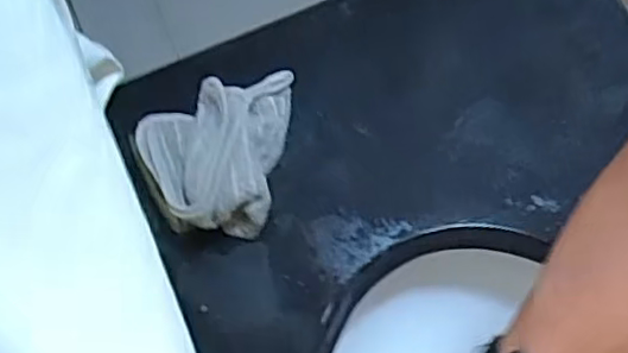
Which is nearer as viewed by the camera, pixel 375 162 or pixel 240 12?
pixel 375 162

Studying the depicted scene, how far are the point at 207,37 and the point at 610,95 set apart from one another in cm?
146.6

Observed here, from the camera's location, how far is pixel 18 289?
5.35 inches

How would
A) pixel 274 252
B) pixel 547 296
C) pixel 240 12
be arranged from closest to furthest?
1. pixel 547 296
2. pixel 274 252
3. pixel 240 12

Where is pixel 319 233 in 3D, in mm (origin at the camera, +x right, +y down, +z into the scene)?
(5, 44, 563)

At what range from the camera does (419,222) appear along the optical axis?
22.12 inches

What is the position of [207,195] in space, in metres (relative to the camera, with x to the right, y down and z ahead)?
(-0.075, 0.014, 0.523)

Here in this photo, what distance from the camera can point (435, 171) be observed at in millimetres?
579

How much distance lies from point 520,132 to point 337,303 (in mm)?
202

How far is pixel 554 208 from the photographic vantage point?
560 millimetres

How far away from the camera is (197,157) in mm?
545

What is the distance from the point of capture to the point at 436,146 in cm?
58.6

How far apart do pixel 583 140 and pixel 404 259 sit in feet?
0.564

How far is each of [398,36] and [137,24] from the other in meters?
1.286

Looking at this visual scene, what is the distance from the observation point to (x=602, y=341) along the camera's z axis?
1.006 feet

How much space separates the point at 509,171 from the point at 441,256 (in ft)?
0.283

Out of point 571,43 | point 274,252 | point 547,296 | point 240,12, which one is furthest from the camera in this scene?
point 240,12

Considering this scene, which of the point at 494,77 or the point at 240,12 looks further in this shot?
the point at 240,12

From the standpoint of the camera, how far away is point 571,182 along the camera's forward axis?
56.6 centimetres

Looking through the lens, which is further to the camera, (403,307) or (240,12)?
(240,12)

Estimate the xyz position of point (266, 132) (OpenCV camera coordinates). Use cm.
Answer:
(-3.6, -3.3, 56.4)

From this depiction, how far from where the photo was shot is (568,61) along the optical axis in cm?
60.7

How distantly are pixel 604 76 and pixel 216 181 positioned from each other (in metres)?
0.327
